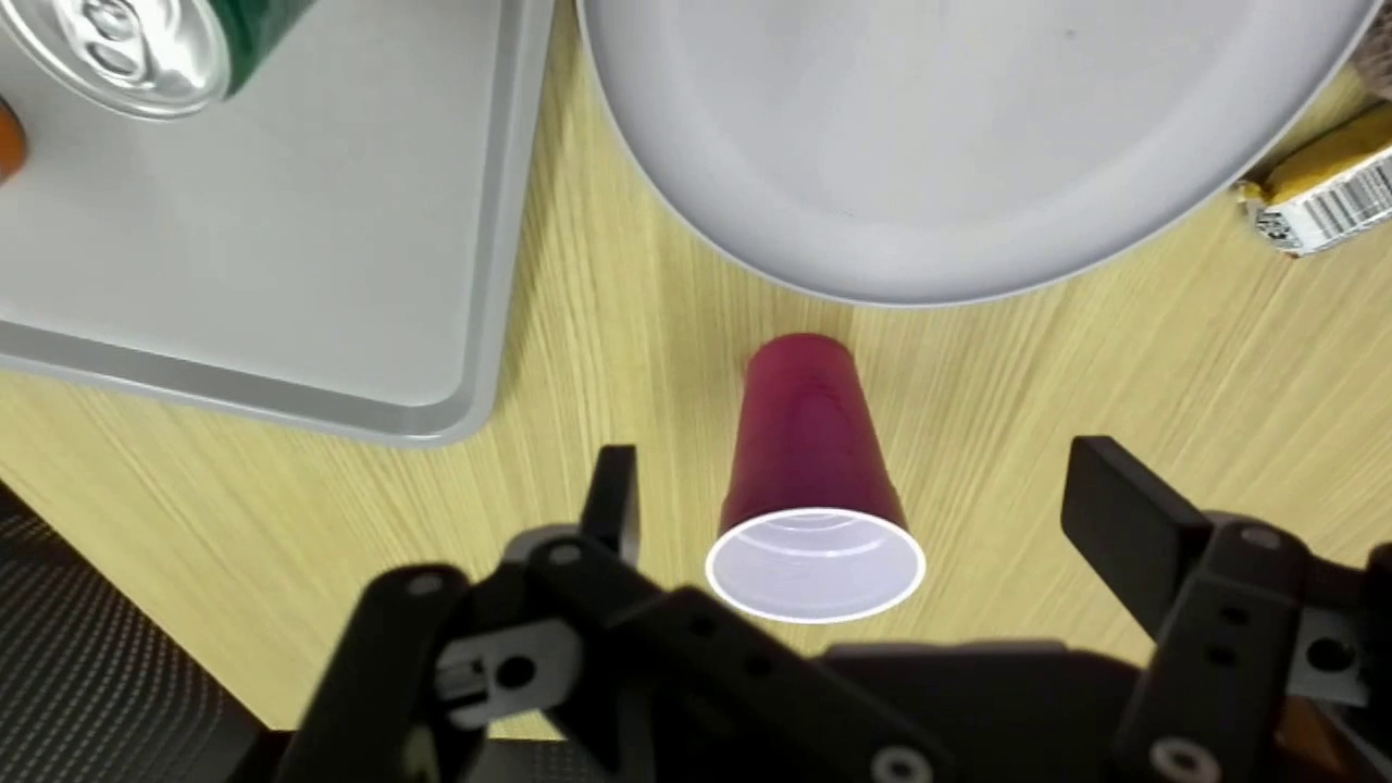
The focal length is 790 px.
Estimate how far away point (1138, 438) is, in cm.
44.9
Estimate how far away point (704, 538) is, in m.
0.540
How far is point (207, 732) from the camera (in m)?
0.900
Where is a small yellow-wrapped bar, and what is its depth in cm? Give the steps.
Pixel: (1321, 191)
Edge pixels: (1309, 143), (1358, 234)
Span in pixels = √((1358 - 1309)² + (234 - 143)²) = 103 px
Actual span ≈ 4.1 cm
Depth = focal length × actual span / span in pixels = 790 × 4.1 / 103 = 31.4 cm
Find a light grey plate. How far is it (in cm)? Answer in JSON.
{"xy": [924, 175], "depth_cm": 32.8}
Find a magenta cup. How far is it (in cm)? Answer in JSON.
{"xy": [809, 436], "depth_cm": 34.5}
